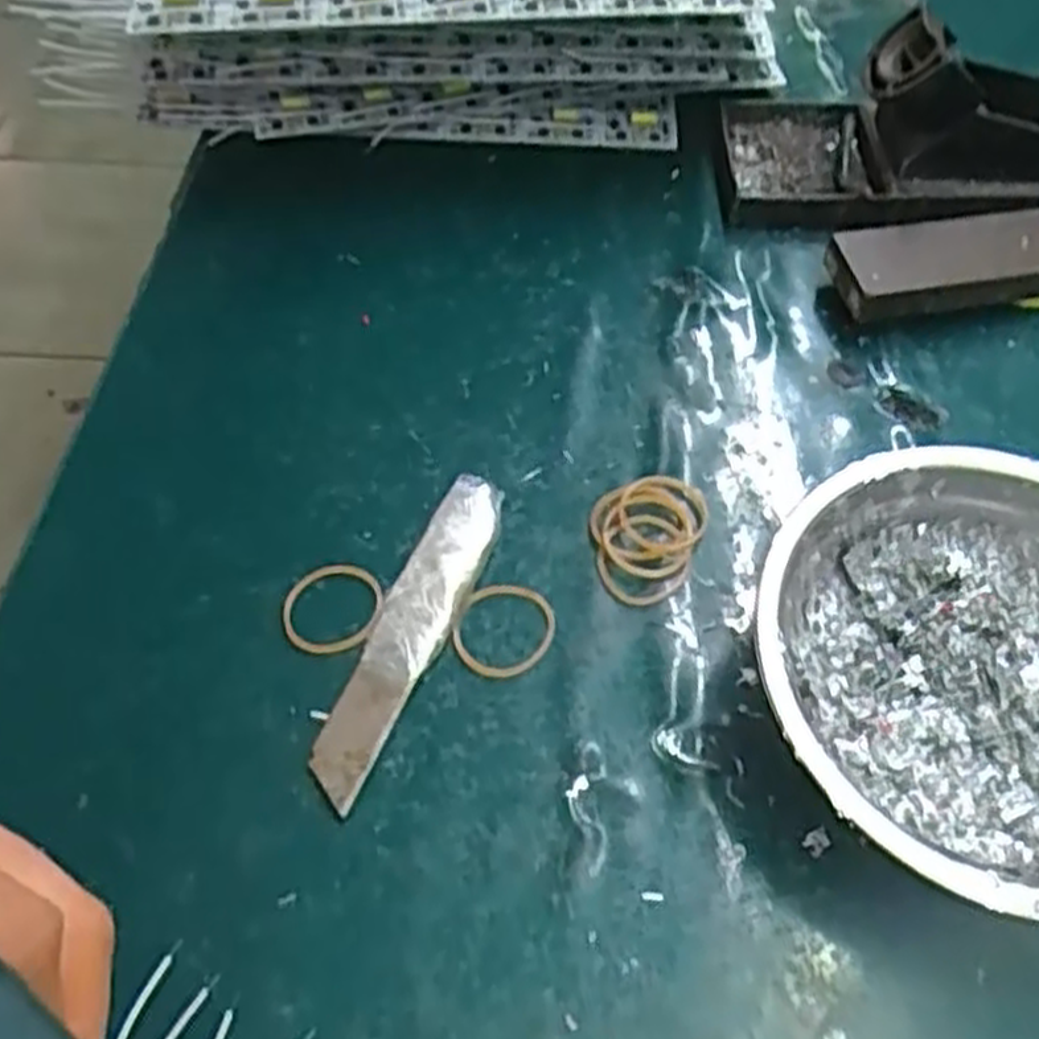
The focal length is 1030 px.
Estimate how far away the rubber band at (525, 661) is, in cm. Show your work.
Opposite edges: (451, 630), (556, 630)
Real size ~ 3.1 cm
Size in the image = 556 - 451 = 105 px
Distance = focal length * real size / size in the image = 1030 * 3.1 / 105 = 30.4 cm
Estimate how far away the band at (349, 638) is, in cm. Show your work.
Opposite edges: (280, 607), (380, 607)
Real size ~ 3.0 cm
Size in the image = 380 - 280 = 100 px
Distance = focal length * real size / size in the image = 1030 * 3.0 / 100 = 30.9 cm
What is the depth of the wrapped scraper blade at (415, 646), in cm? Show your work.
Opposite edges: (491, 486), (320, 786)
Real size ~ 10.3 cm
Size in the image = sqrt((491 - 320)**2 + (786 - 486)**2) = 345 px
Distance = focal length * real size / size in the image = 1030 * 10.3 / 345 = 30.8 cm
